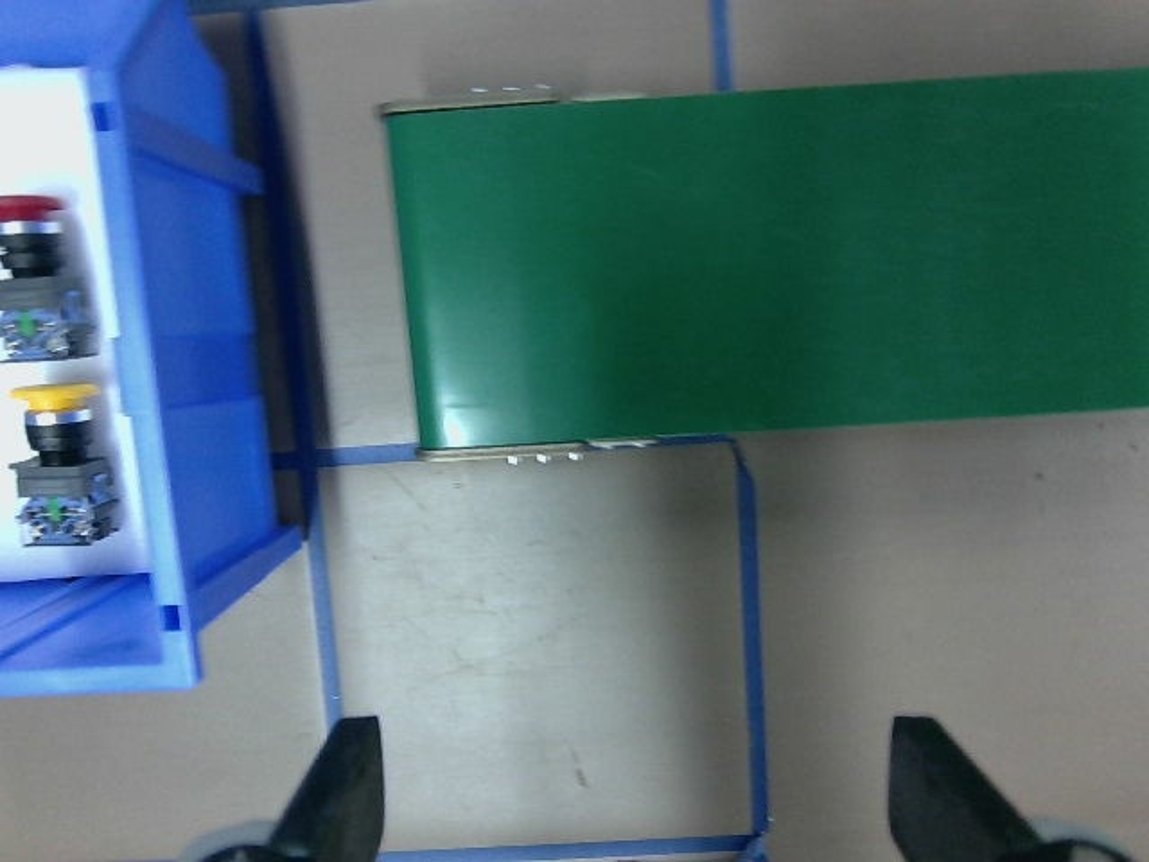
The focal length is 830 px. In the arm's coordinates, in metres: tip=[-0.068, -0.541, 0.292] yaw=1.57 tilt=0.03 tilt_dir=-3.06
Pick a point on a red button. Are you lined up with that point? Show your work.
Red button: at (18, 207)
Going straight down, the gripper lands at: (607, 495)
Gap right in the picture: about -0.270 m
Gap up in the picture: about 0.149 m
Picture right, in the arm's axes = (cos(yaw), sin(yaw)) = (cos(1.57), sin(1.57)) = (0.001, 1.000)
Picture up, in the arm's axes = (-sin(yaw), cos(yaw)) = (-1.000, 0.001)
Move = gap right * picture right + gap up * picture up = -0.270 * (0.001, 1.000) + 0.149 * (-1.000, 0.001) = (-0.149, -0.270) m
Goal = tip + move = (-0.068, -0.541) + (-0.149, -0.270) = (-0.217, -0.811) m
Distance to move = sqrt((-0.149)^2 + (-0.270)^2) = 0.308 m
Lined up (within 0.02 m)? 0.308 >= 0.02, so no
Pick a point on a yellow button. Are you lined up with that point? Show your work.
Yellow button: at (49, 395)
Going straight down, the gripper lands at: (607, 495)
Gap right in the picture: about -0.267 m
Gap up in the picture: about 0.062 m
Picture right, in the arm's axes = (cos(yaw), sin(yaw)) = (cos(1.57), sin(1.57)) = (0.001, 1.000)
Picture up, in the arm's axes = (-sin(yaw), cos(yaw)) = (-1.000, 0.001)
Move = gap right * picture right + gap up * picture up = -0.267 * (0.001, 1.000) + 0.062 * (-1.000, 0.001) = (-0.062, -0.267) m
Goal = tip + move = (-0.068, -0.541) + (-0.062, -0.267) = (-0.130, -0.808) m
Distance to move = sqrt((-0.062)^2 + (-0.267)^2) = 0.274 m
Lined up (within 0.02 m)? 0.274 >= 0.02, so no
